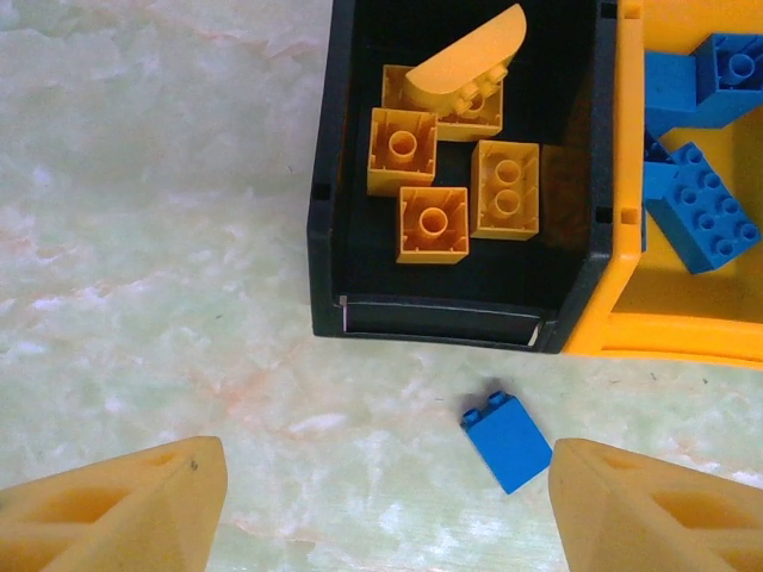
Query: Please compute the straight-line distance between the blue brick at (508, 441) and the black bin at (322, 240). Report lengths in mm. Just the number.
Result: 141
Query: How wide does the blue brick measure in mm? Just the number.
Result: 32
